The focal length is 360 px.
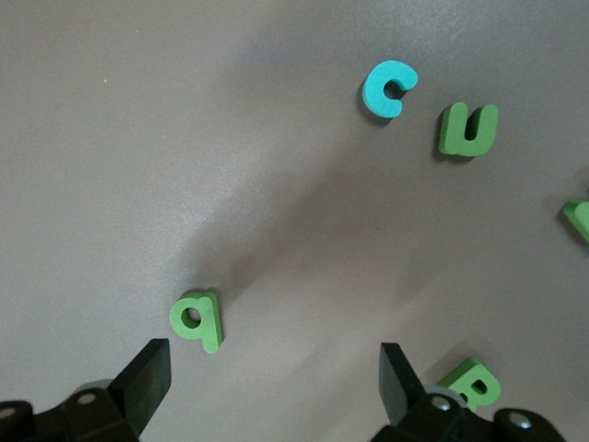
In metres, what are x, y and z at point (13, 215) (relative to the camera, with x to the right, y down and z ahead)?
(-0.149, -0.005, 0.185)

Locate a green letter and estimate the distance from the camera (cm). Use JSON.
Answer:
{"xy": [198, 319], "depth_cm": 19.7}

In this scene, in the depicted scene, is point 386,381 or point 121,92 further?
point 121,92

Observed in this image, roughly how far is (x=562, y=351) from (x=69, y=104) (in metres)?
0.294

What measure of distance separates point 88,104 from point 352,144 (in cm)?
13.2

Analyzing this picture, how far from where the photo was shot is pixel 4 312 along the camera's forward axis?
0.639 feet

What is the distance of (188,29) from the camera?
0.169m

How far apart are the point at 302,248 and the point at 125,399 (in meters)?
0.104

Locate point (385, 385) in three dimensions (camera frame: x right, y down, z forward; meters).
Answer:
(0.035, 0.063, 0.140)

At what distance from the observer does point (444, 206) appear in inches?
7.26

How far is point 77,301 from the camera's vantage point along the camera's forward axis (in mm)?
194

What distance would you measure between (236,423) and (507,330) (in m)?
0.164

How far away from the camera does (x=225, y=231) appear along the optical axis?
187mm

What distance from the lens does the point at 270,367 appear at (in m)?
0.201

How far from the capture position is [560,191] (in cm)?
18.3

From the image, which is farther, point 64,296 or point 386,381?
point 64,296

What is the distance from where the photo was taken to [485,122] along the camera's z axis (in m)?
0.169

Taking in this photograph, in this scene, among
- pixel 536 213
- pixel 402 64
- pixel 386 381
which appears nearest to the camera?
pixel 386 381
